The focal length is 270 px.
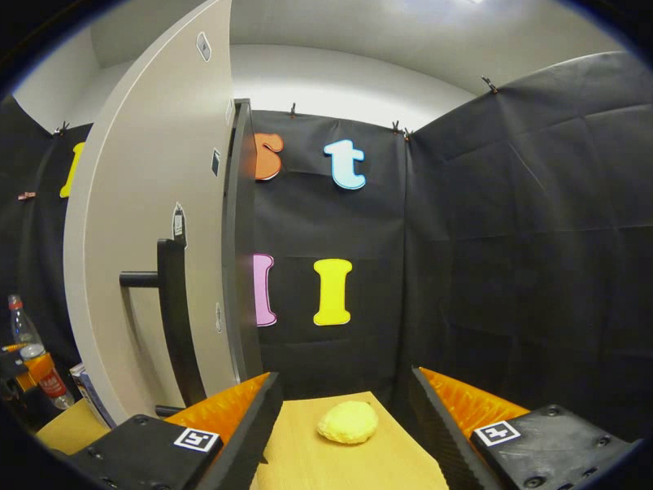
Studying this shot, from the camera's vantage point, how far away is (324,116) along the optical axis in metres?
1.020

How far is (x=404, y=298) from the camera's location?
103.6 centimetres

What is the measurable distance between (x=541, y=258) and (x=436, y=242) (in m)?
0.424

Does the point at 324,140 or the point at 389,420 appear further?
the point at 324,140

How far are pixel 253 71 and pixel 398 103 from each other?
2.522 ft

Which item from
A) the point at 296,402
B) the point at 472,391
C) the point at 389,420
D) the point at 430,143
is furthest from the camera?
the point at 430,143

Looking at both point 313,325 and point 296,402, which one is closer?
point 296,402

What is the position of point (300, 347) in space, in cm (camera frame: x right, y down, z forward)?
(-10.7, 45.5, 95.5)

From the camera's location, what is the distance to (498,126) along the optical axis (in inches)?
23.15

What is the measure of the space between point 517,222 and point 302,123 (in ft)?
2.972

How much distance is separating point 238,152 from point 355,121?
2.689ft

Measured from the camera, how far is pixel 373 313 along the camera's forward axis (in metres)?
1.019

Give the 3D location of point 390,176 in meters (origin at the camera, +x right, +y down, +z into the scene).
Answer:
(0.271, -0.336, 1.057)

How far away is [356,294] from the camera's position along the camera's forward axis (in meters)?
1.009

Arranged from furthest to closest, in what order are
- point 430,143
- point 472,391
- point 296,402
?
point 430,143
point 296,402
point 472,391

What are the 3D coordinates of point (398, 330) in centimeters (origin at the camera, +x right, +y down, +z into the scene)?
(30.9, 41.4, 103.6)

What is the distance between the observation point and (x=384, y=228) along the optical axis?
103.9 centimetres

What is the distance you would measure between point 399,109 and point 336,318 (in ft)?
3.860

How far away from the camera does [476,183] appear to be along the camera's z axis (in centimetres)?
70.4

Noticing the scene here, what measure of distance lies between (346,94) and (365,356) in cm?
138.4

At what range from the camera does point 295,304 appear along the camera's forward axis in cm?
96.2

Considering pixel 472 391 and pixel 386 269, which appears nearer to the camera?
pixel 472 391

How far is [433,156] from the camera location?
90.5cm
